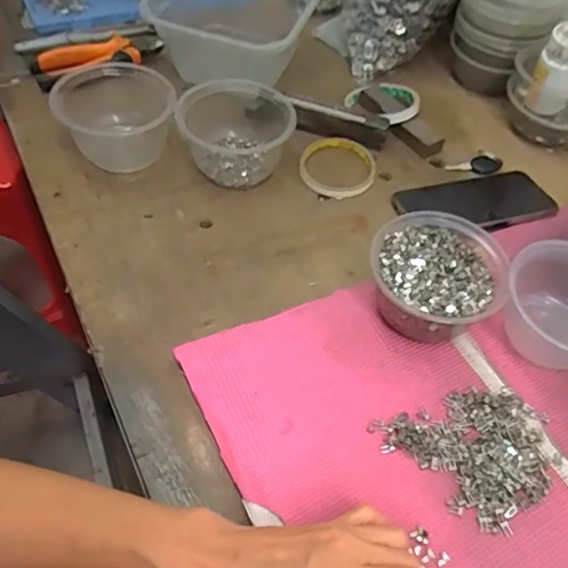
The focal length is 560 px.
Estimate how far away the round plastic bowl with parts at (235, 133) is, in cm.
58.1
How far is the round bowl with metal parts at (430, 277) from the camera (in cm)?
48.0
